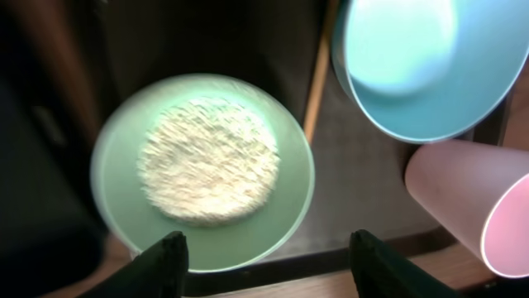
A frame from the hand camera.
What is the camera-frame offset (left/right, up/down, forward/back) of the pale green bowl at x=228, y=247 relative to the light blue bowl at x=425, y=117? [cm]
left 13.1 cm; down 8.6 cm; back 0.1 cm

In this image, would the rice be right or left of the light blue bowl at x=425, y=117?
left

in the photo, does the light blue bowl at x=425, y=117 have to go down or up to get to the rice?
down

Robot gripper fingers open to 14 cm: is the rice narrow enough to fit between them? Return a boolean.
true

